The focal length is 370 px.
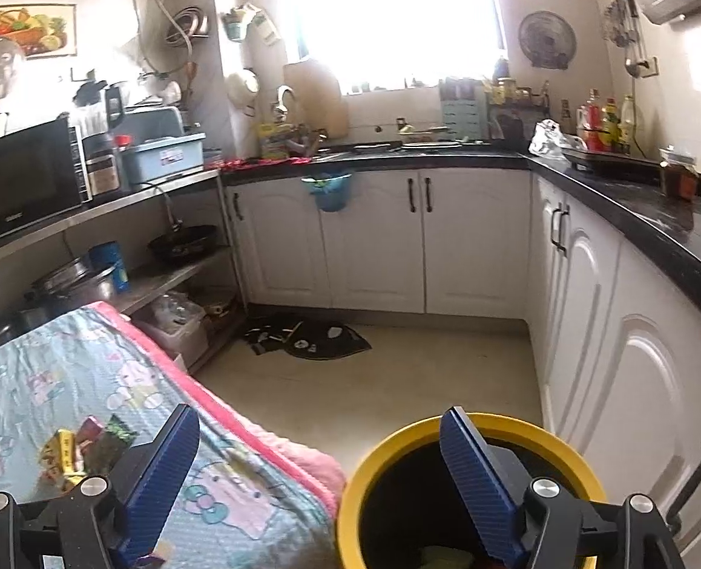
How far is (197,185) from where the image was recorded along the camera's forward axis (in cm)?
158.0

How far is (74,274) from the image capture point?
97.1cm

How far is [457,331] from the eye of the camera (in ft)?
5.049

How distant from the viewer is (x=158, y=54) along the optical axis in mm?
1453

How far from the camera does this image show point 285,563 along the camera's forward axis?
0.220m

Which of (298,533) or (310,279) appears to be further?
(310,279)

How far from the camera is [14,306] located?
2.976 ft

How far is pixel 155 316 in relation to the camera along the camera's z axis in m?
1.238

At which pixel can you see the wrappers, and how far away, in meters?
(81, 451), 0.282 meters

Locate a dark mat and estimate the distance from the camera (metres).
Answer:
(305, 342), 1.562 metres

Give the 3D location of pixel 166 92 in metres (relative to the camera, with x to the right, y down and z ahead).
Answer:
(-0.799, -0.888, 1.365)

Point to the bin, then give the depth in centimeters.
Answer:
(350, 536), 26.0 centimeters

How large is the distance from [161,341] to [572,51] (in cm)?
224.0

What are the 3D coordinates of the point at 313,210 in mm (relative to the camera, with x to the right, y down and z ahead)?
(-146, -302, 1490)

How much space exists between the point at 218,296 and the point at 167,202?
0.557 metres

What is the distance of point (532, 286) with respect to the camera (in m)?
1.251

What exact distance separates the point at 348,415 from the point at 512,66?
173.2cm

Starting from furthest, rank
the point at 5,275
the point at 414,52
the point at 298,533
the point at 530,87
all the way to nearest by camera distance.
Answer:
1. the point at 414,52
2. the point at 530,87
3. the point at 5,275
4. the point at 298,533

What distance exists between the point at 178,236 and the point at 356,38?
1406mm

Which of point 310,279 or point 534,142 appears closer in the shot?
point 534,142
